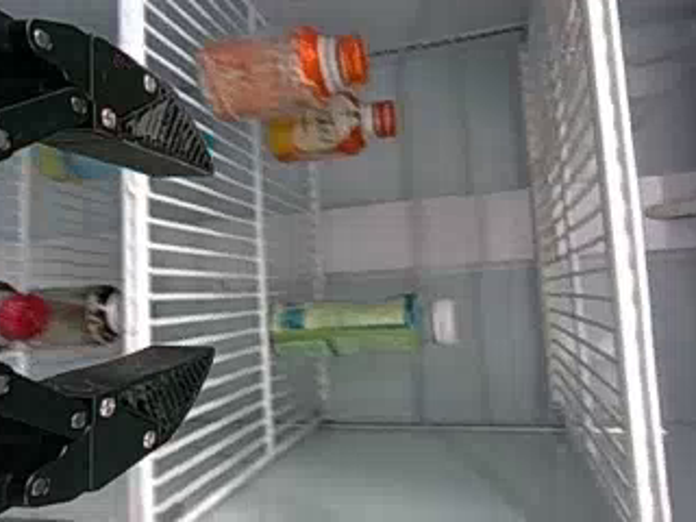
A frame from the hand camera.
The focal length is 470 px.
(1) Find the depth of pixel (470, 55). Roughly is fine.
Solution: 0.59 metres.
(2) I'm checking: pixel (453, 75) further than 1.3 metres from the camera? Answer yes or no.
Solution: No.
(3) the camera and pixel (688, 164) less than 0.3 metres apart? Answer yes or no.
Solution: No.
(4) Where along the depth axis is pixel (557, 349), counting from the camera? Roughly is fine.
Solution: 0.51 metres.
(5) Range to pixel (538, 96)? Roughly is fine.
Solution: 0.53 metres.
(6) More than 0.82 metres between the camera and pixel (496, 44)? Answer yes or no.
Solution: No.
